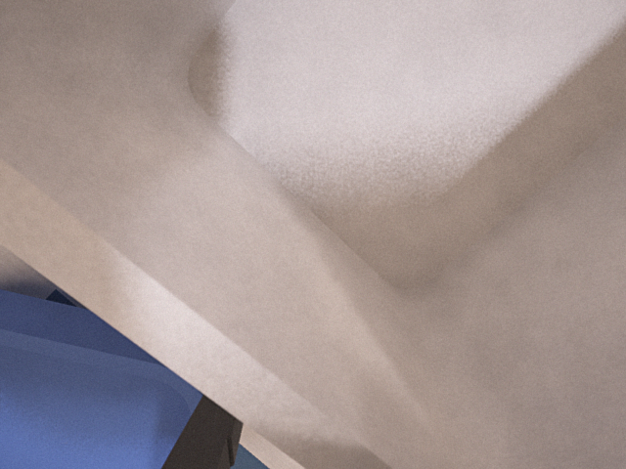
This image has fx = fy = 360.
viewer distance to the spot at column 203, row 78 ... 104 millimeters
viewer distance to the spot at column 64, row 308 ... 129 millimeters
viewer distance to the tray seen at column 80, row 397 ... 141 millimeters
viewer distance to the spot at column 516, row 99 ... 104 millimeters
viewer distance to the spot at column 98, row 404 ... 141 millimeters
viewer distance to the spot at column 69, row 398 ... 141 millimeters
